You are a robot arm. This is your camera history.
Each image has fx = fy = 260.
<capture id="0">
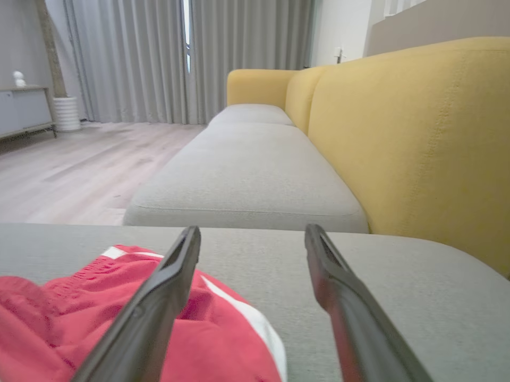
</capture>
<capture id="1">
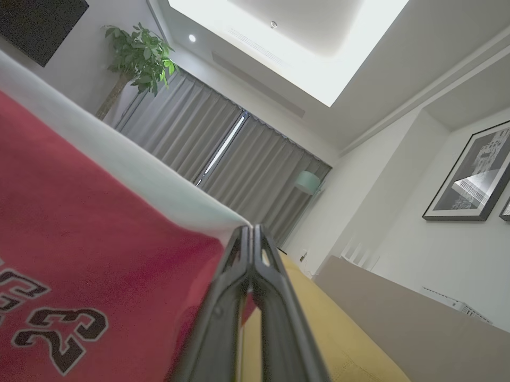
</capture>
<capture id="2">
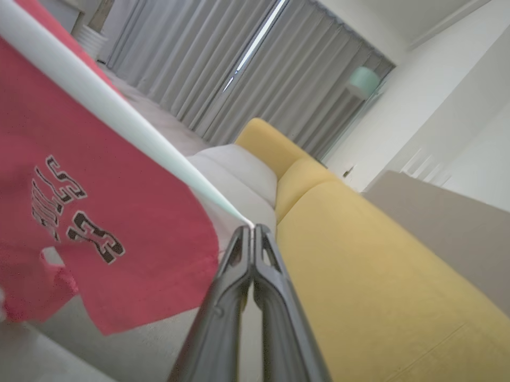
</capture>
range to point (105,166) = 0.13 meters
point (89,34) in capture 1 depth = 2.65 meters
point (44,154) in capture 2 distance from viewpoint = 0.13 meters
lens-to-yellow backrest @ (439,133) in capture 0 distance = 0.46 meters
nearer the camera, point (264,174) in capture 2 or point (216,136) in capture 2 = point (264,174) in capture 2
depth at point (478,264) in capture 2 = 0.66 meters
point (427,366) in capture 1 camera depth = 0.66 meters
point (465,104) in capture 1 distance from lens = 1.70 meters
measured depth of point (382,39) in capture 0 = 1.38 meters
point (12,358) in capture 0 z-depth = 0.14 meters
